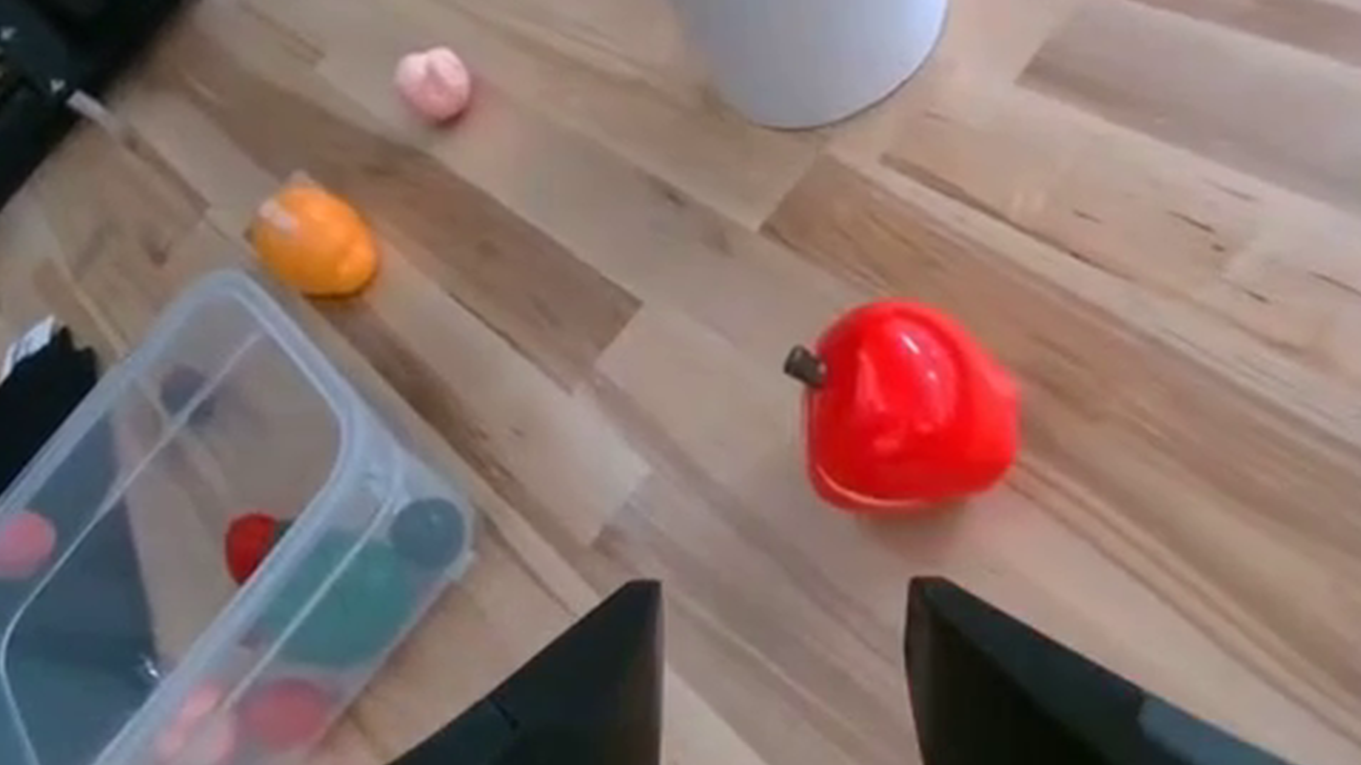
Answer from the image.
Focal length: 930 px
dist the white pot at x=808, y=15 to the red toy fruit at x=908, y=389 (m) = 0.138
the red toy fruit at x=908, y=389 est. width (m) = 0.055
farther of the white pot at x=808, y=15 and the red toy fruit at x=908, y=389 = white pot
